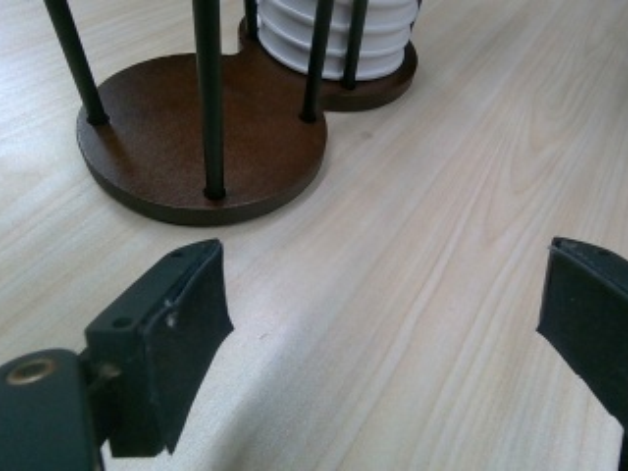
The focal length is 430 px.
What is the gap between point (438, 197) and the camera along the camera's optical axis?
0.664 feet

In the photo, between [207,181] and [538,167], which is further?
[538,167]

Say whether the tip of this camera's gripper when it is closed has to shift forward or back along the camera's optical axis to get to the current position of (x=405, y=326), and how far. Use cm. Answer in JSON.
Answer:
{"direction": "forward", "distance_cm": 4.7}

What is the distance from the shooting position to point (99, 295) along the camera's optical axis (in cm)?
15.2

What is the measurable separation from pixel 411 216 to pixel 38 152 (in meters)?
0.163

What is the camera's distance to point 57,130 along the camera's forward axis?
0.642 ft

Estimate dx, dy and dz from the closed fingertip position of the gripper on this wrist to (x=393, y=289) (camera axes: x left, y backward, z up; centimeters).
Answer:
(-1.4, -5.6, -1.4)

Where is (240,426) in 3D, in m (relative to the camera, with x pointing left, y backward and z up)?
(0.022, -0.132, -0.059)

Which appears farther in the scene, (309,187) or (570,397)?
(309,187)

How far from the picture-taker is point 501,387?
14.9 centimetres

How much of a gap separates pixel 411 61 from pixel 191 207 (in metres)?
0.165

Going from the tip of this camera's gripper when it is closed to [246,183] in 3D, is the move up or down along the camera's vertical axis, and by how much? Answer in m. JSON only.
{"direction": "up", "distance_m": 0.029}

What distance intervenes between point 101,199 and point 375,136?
0.132 metres

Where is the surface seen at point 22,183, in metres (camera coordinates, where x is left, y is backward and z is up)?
(0.115, -0.176, 0.021)

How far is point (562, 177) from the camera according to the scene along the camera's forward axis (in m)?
0.226

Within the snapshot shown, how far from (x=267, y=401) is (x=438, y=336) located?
67 millimetres

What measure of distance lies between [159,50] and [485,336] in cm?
22.5

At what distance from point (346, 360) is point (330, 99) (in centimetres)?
13.7

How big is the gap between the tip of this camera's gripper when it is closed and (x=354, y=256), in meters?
0.063

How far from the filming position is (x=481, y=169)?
0.220 metres

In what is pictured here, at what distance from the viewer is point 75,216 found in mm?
170

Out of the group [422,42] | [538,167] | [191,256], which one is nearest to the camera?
[191,256]

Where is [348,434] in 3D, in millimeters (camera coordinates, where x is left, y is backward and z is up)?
(-11, -134, -63)

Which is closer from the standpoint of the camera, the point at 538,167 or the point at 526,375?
the point at 526,375

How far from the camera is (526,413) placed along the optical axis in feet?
0.476

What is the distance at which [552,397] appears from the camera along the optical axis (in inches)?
5.90

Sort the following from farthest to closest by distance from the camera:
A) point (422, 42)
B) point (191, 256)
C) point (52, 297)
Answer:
point (422, 42) → point (52, 297) → point (191, 256)
